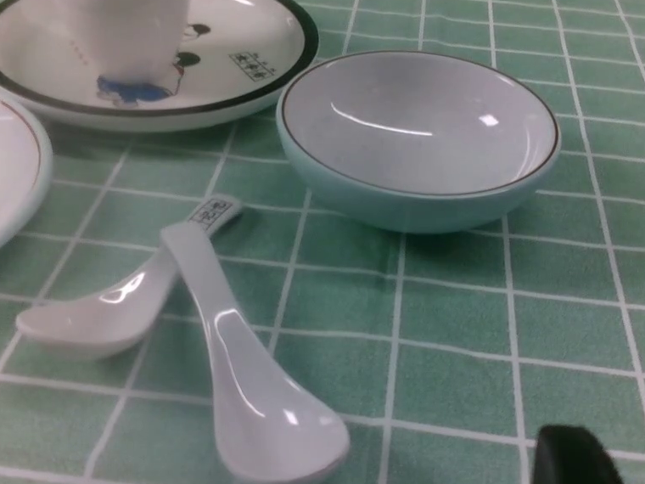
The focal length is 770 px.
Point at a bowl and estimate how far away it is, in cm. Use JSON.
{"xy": [420, 137], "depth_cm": 42.1}
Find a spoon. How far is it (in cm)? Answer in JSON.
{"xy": [280, 432], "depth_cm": 24.9}
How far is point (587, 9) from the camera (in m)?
0.567
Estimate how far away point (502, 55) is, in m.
0.502
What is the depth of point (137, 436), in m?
0.264
